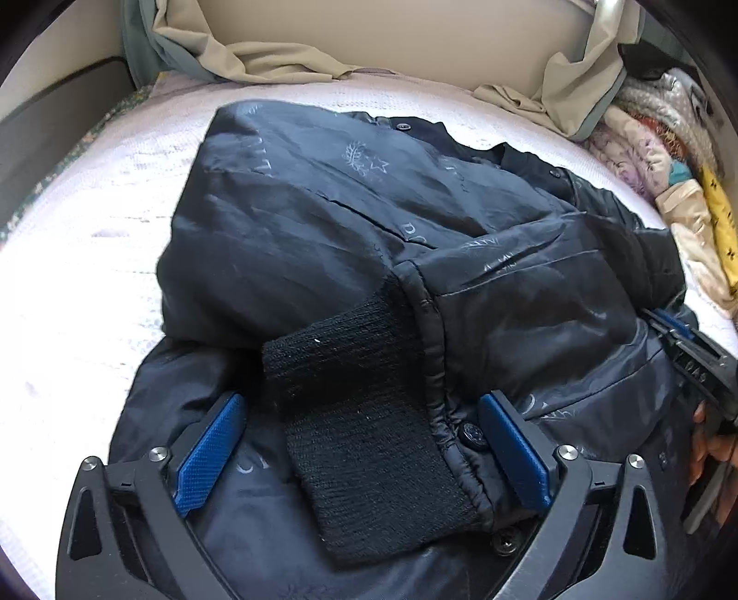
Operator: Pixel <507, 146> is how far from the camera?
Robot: The camera sees pixel <507, 146> at a depth of 28.1 cm.
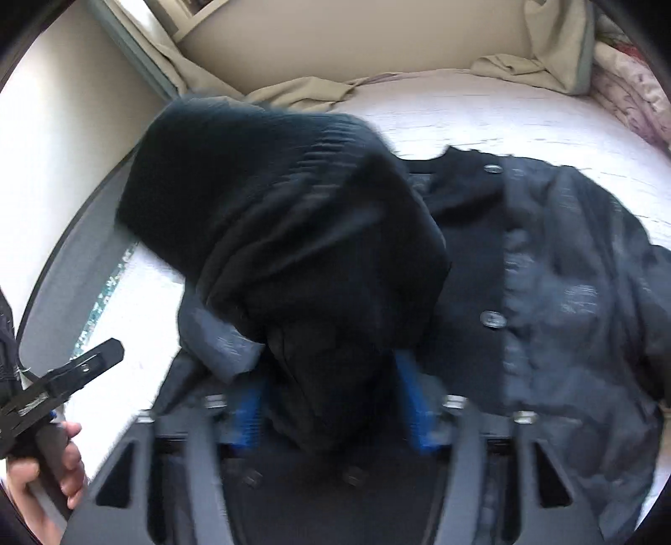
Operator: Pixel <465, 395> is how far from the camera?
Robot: The camera sees pixel <465, 395> at a depth of 14.1 cm.
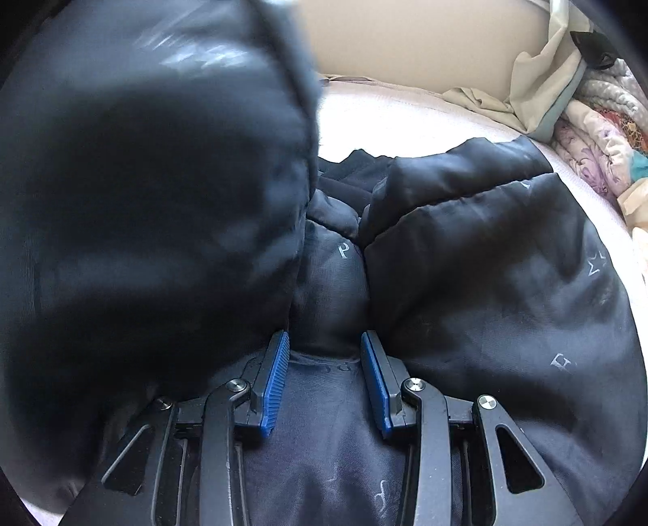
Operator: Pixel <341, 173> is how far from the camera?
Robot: The camera sees pixel <341, 173> at a depth of 23.2 cm.
